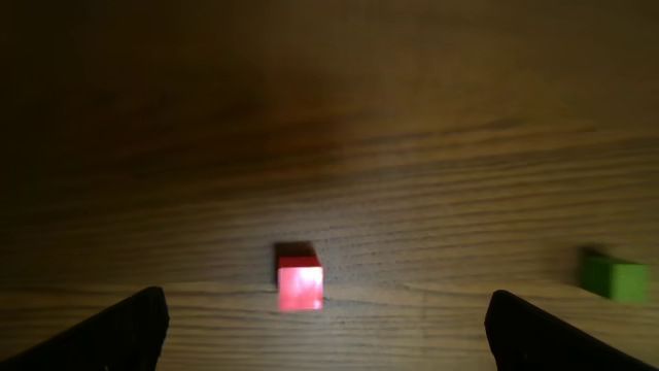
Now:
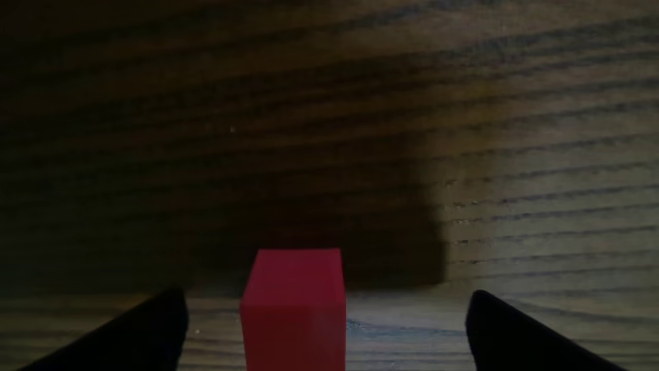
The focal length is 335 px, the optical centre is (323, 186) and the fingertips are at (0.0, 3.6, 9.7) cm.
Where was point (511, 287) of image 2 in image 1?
[397, 277]
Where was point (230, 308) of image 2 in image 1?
[261, 290]
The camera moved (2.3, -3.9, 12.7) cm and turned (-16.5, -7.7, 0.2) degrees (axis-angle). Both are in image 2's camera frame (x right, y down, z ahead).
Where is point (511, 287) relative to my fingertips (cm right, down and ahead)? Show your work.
Same point in image 1: (397, 277)
Lens distortion: small
Without the rotation = (397, 277) rotated by (16.5, 7.7, -0.2) degrees = (443, 179)
Shift in y = 179 - 287 = -108 px
Pixels from centre = 179 - 186 = -7 px
Depth = (focal length * move down - pixels from centre * move ahead) / shift = (335 * (-3.9) - (-7) * 12.7) / (-108) = (-1306.5 - (-88.9)) / (-108) = -1217.6 / (-108) = 11.3 cm
Right of the camera = (x - centre x) * depth / focal length = (511 - 323) * 11.3 / 335 = 6.3 cm
Down from the camera = (y - centre y) * depth / focal length = (287 - 186) * 11.3 / 335 = 3.4 cm
From the fingertips = (right, down, depth) - fingertips = (6.3, 3.4, 11.3) - (0.0, 3.6, 9.7) = (6.3, -0.2, 1.6) cm
Between the fingers? no
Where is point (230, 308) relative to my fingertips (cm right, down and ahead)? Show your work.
Same point in image 1: (261, 290)
Lens distortion: small
Without the rotation = (261, 290) rotated by (16.5, 7.7, -0.2) degrees = (309, 190)
Shift in y = 190 - 308 = -118 px
Pixels from centre = 190 - 186 = 4 px
Depth = (focal length * move down - pixels from centre * move ahead) / shift = (335 * (-3.9) - 4 * 12.7) / (-118) = (-1306.5 - 50.8) / (-118) = -1357.3 / (-118) = 11.5 cm
Right of the camera = (x - centre x) * depth / focal length = (230 - 323) * 11.5 / 335 = -3.2 cm
Down from the camera = (y - centre y) * depth / focal length = (308 - 186) * 11.5 / 335 = 4.2 cm
From the fingertips = (right, down, depth) - fingertips = (-3.2, 4.2, 11.5) - (0.0, 3.6, 9.7) = (-3.2, 0.6, 1.8) cm
Between the fingers? maybe
